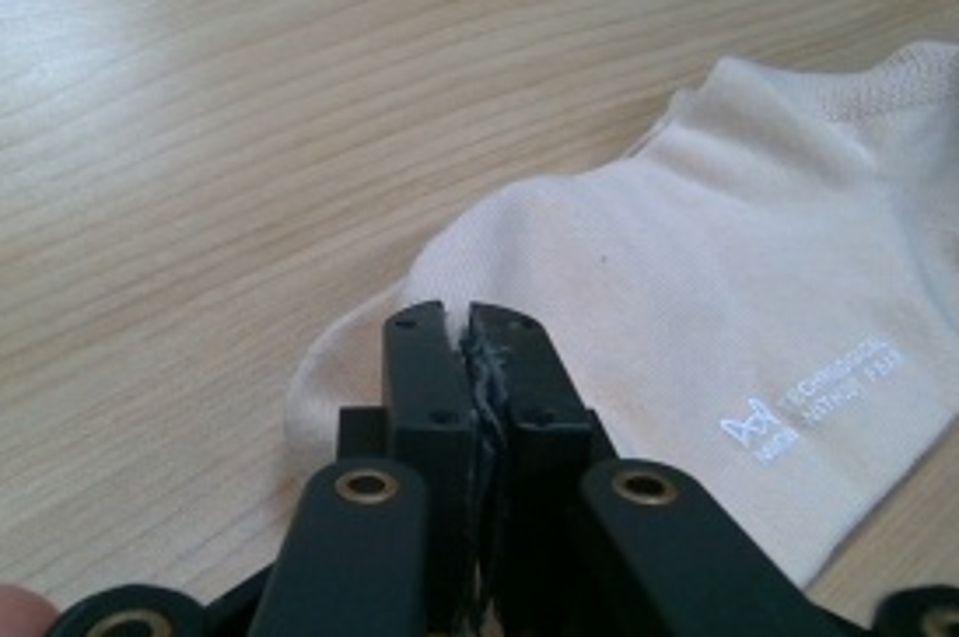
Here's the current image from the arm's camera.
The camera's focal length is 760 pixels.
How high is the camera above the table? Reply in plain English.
The camera is 12.4 centimetres above the table.
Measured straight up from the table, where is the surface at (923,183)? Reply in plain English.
Measured up from the table, the surface at (923,183) is at 2.1 centimetres.
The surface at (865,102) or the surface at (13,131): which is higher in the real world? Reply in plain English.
The one that's higher is the surface at (865,102).
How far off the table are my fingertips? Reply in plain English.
The fingertips are 2.7 centimetres off the table.
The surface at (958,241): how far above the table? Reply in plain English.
Measured up from the table, the surface at (958,241) is at 1.6 centimetres.
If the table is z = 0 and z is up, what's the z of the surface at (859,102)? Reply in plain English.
Measured up from the table, the surface at (859,102) is at 2.7 centimetres.
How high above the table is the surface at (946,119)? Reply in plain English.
Relative to the table, the height of the surface at (946,119) is 3.0 centimetres.
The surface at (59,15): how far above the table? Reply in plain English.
Relative to the table, the height of the surface at (59,15) is 0.0 centimetres.
